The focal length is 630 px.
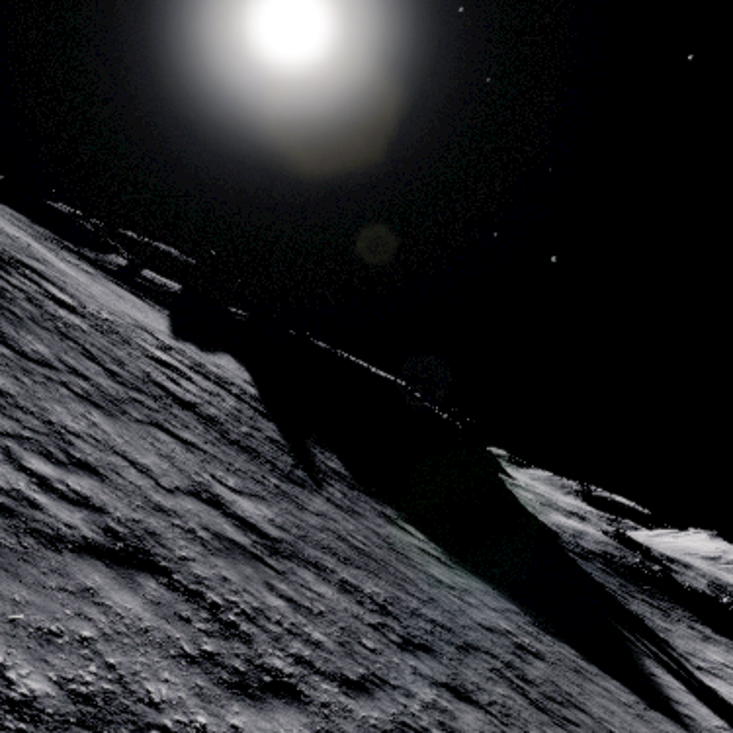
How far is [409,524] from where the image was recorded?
18.8 m

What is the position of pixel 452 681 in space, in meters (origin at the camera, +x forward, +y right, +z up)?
(9.77, 1.31, -4.62)

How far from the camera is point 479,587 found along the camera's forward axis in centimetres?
1666

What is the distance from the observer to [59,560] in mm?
6630

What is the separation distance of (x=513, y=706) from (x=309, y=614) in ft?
12.6

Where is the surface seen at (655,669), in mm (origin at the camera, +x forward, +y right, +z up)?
(20411, 9196, -9470)

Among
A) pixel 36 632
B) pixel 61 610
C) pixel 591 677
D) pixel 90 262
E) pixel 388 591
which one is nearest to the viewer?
pixel 36 632

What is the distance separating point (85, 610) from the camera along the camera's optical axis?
6126 mm

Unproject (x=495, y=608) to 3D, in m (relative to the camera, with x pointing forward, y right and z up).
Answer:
(15.53, 3.14, -5.73)

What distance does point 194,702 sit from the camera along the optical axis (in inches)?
231

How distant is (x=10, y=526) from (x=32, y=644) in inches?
67.1

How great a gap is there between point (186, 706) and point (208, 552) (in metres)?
3.19

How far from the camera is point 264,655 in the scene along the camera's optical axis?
726 centimetres

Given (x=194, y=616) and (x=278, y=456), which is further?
(x=278, y=456)

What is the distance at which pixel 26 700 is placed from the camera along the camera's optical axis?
4805mm

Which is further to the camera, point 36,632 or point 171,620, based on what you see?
point 171,620

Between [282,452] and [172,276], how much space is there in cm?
3528

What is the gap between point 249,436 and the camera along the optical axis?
1687cm

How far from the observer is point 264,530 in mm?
10981

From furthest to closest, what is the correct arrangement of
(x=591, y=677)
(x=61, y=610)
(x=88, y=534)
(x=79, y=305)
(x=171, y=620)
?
(x=79, y=305), (x=591, y=677), (x=88, y=534), (x=171, y=620), (x=61, y=610)

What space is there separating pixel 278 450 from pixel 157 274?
32.5 meters

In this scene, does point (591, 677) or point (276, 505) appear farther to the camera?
point (591, 677)

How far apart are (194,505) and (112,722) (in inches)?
202
